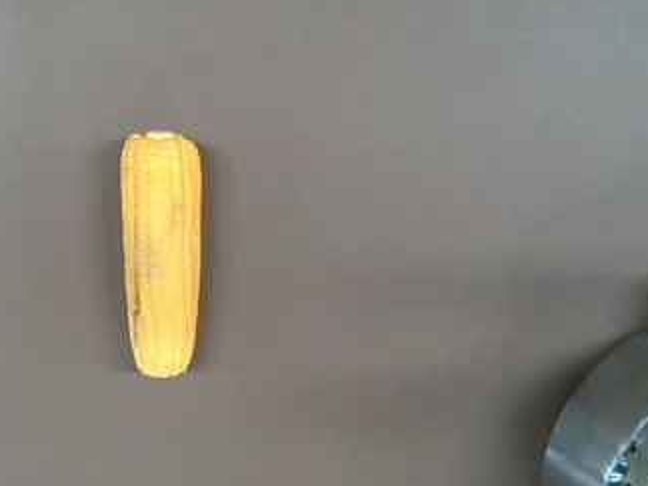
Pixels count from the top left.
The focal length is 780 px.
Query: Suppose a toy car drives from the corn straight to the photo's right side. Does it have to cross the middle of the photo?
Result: yes
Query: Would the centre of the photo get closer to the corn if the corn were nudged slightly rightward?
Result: yes
